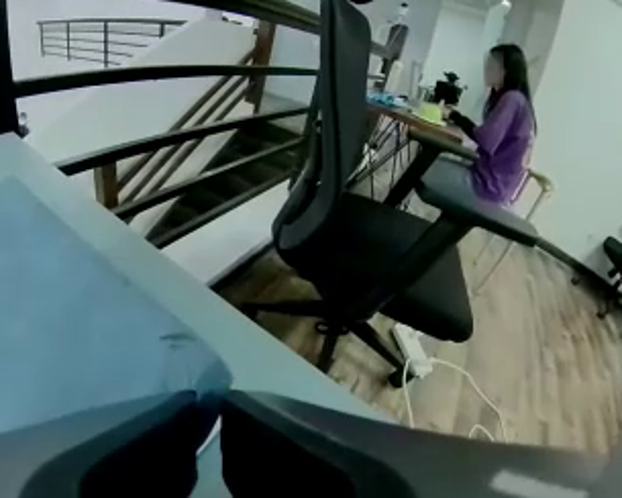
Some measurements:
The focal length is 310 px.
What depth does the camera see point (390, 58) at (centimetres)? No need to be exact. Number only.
254
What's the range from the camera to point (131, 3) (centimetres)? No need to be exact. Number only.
338
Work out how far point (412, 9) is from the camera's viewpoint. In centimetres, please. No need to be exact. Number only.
379
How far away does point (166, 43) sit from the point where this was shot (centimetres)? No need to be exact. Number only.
196
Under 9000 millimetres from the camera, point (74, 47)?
yes
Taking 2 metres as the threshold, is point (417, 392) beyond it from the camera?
no
